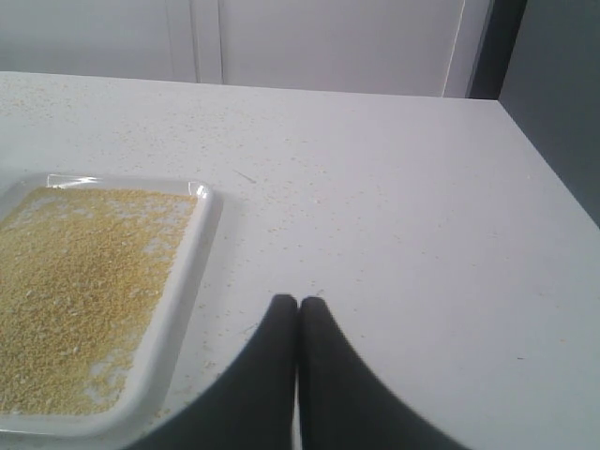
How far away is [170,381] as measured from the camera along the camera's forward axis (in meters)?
0.304

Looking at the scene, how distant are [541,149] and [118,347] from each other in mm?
534

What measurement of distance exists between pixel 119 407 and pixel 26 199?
0.256 meters

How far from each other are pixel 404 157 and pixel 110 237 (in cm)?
34.0

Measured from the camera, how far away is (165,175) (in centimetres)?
50.4

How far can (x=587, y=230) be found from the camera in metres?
0.446

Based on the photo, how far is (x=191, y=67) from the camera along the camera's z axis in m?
0.792

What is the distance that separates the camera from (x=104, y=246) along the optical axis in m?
0.381

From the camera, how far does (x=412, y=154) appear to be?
1.836 ft

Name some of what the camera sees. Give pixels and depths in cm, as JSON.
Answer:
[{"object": "white tray", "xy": [187, 281], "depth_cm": 36.8}]

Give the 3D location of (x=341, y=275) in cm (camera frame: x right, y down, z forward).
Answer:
(3.6, 5.9, 38.7)

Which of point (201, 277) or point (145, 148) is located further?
point (145, 148)

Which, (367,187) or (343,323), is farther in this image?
(367,187)

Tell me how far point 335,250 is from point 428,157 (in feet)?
0.703

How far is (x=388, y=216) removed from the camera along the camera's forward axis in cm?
45.6

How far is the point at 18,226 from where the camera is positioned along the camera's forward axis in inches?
16.24

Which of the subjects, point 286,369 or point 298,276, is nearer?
point 286,369

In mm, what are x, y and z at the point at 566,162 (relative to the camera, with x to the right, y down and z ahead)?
(303, -48, 528)
